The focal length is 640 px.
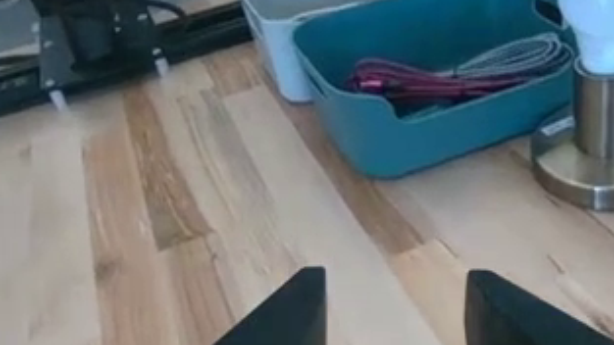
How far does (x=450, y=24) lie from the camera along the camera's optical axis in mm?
540

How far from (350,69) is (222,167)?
133 millimetres

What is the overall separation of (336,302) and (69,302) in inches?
6.83

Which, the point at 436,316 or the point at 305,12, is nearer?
the point at 436,316

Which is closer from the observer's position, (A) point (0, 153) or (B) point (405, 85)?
(B) point (405, 85)

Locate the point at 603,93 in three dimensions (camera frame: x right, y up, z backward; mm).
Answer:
(178, 48, -376)

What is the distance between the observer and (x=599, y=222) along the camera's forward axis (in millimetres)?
384

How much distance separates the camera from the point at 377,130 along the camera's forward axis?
42.0 centimetres

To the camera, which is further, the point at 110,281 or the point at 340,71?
the point at 340,71

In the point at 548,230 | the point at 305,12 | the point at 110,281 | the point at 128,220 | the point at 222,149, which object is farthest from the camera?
the point at 305,12

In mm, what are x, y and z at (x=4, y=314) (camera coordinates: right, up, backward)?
(-192, -91, -414)

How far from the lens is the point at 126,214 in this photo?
479 millimetres

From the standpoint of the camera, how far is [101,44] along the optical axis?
2.151 ft

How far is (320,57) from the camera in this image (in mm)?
519

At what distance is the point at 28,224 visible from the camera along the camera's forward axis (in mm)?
490

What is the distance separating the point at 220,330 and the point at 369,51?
26.9 centimetres

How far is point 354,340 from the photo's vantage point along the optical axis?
34.8 cm

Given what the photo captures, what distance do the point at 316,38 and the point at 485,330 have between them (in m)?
0.44

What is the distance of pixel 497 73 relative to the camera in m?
0.47

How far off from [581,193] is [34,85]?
518 millimetres

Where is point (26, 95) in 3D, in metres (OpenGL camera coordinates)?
(-0.276, 0.076, -0.644)

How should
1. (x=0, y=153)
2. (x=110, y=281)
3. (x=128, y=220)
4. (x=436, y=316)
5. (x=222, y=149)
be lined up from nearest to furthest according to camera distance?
(x=436, y=316)
(x=110, y=281)
(x=128, y=220)
(x=222, y=149)
(x=0, y=153)

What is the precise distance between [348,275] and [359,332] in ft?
0.15
